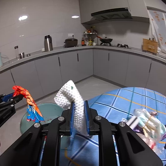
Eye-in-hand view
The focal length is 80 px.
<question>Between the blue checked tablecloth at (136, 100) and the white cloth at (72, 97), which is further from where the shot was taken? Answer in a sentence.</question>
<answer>The blue checked tablecloth is more distant.</answer>
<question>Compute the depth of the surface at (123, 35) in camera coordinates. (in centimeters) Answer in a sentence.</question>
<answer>That's 146.7 centimetres.</answer>
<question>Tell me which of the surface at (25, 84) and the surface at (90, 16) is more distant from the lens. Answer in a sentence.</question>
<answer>The farther one is the surface at (90, 16).</answer>
